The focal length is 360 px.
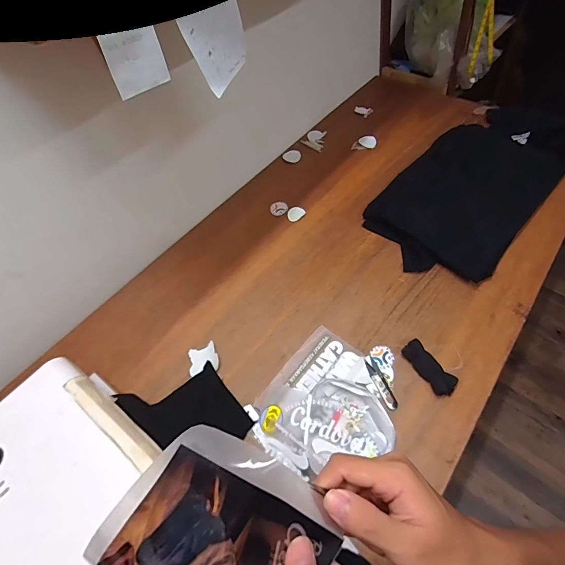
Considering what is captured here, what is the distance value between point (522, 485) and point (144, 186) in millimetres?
1617

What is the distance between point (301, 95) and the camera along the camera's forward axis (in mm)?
1490

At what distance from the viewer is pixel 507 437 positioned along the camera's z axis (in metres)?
1.356

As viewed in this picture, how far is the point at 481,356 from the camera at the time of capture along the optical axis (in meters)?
0.777

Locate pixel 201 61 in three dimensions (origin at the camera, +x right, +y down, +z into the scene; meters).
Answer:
(-0.120, -0.338, 0.558)

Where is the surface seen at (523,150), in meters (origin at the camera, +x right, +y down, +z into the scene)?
(0.795, -0.436, 1.095)

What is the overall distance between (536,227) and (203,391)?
95.6 centimetres

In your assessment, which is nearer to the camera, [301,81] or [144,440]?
[144,440]

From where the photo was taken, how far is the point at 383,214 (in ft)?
3.248

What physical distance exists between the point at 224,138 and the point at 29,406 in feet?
2.605

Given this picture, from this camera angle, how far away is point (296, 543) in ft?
0.792

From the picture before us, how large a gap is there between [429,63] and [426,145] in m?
0.396

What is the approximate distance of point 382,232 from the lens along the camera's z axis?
39.51 inches

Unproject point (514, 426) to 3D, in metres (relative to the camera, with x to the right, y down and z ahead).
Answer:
(0.916, 0.567, 1.367)

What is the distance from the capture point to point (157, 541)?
0.726ft

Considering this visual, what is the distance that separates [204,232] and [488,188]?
95.9cm

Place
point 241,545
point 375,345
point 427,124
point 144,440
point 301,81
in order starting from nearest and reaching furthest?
1. point 241,545
2. point 144,440
3. point 375,345
4. point 427,124
5. point 301,81

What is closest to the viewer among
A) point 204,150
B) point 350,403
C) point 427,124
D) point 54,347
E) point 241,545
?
point 241,545

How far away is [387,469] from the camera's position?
25.4 centimetres

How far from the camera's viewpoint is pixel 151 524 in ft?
0.721

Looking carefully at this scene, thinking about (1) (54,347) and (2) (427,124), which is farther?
(2) (427,124)

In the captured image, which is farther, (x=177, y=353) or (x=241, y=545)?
(x=177, y=353)

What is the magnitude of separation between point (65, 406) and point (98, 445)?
0.093m
